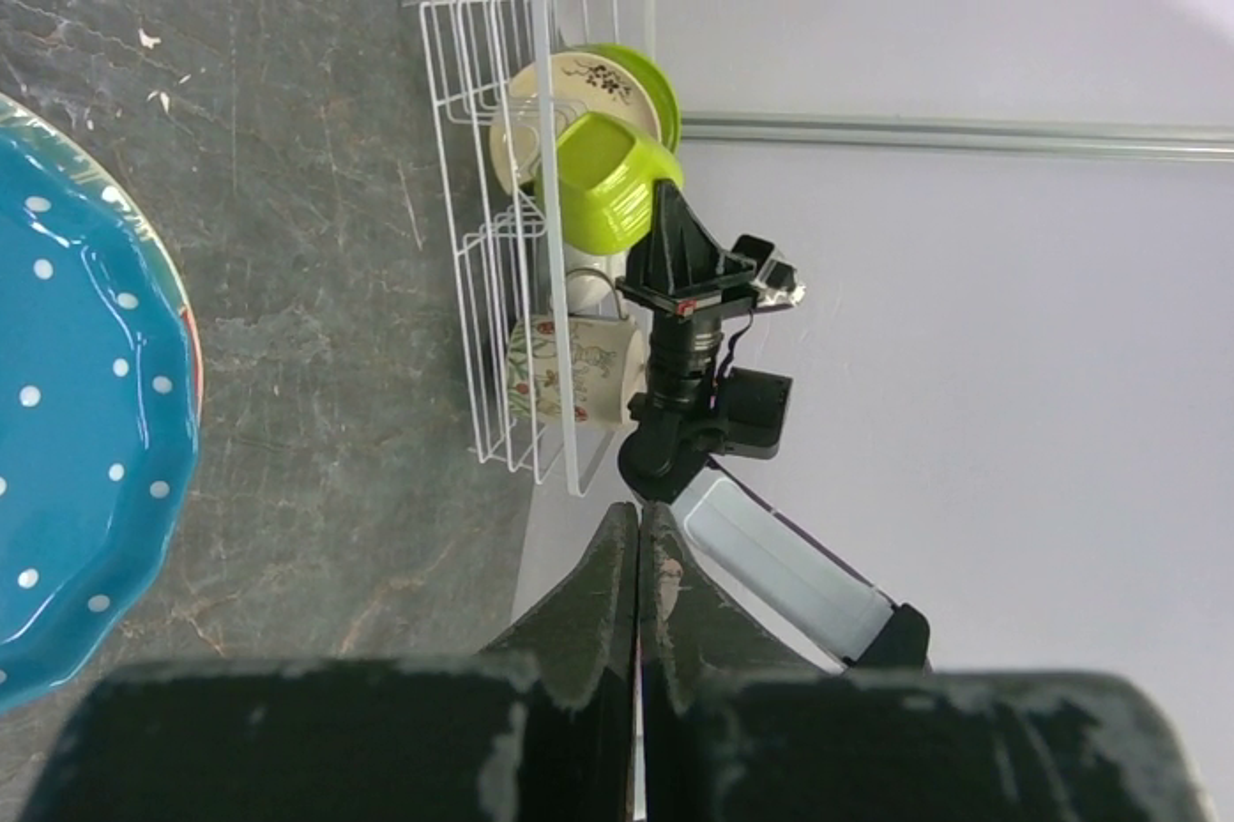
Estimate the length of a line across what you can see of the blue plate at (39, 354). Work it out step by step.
Actual size ≈ 18.9 cm
Edge pixels: (42, 161), (42, 693)
Apparent size = 693 − 161 = 532 px
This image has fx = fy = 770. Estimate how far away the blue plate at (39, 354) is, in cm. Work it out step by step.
Distance from the camera = focal length × actual size ÷ apparent size = 770 × 18.9 ÷ 532 = 27.4 cm
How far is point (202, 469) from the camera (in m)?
0.39
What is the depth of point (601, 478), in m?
0.91
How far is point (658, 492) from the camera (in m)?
0.60
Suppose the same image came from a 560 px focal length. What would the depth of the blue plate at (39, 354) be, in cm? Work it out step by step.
Distance from the camera = focal length × actual size ÷ apparent size = 560 × 18.9 ÷ 532 = 19.9 cm
